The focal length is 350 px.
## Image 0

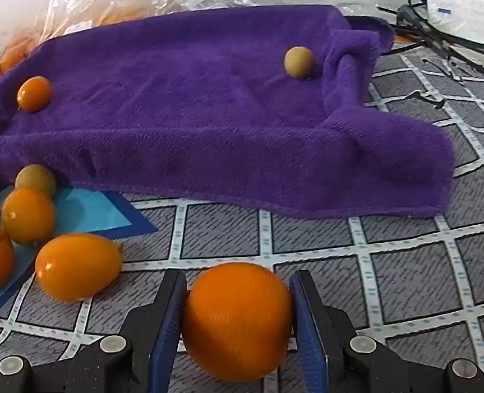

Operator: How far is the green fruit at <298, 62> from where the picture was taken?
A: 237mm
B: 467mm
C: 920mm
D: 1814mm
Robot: A
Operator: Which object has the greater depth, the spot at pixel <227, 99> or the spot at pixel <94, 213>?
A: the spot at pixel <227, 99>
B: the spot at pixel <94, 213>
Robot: A
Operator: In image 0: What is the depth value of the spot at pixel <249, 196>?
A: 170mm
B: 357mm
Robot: A
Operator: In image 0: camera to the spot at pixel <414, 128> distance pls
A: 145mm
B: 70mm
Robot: A
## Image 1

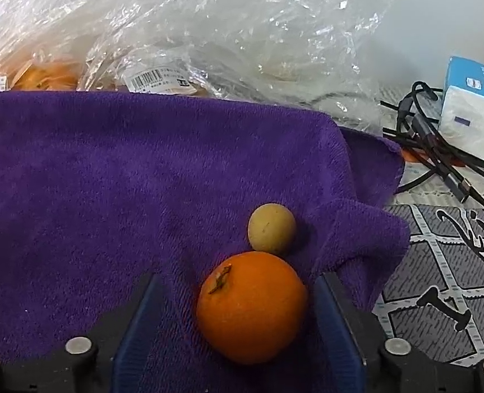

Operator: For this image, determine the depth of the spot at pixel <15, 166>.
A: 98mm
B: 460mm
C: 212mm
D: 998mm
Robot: C
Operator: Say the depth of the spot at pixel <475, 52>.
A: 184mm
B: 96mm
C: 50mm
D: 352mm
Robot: D
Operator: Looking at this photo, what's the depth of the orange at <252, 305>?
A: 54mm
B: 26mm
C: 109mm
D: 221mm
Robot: C
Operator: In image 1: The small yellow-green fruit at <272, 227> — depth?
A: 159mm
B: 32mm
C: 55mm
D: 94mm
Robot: A
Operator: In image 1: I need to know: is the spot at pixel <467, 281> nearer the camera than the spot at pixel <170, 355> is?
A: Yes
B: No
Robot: B
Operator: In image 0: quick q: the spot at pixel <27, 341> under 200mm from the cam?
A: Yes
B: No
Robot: A
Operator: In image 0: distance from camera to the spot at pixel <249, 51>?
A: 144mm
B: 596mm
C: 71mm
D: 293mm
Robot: D
